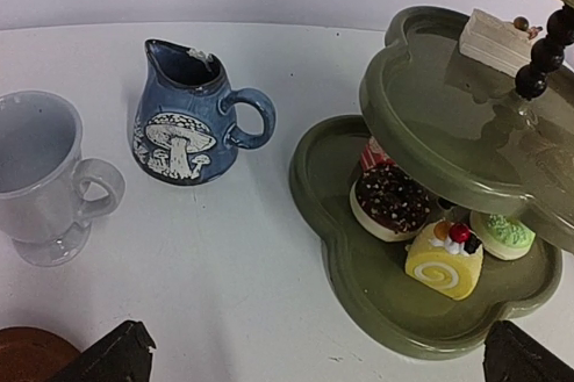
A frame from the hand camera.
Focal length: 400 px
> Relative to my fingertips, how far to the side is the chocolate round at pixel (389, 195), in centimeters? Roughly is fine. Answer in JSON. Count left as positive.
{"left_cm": -6}
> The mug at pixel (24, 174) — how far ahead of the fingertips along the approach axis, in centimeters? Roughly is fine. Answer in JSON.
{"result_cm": 13}
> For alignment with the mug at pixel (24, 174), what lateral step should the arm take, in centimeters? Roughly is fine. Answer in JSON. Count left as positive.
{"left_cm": 20}
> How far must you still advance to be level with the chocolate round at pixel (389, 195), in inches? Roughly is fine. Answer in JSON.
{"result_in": 8}
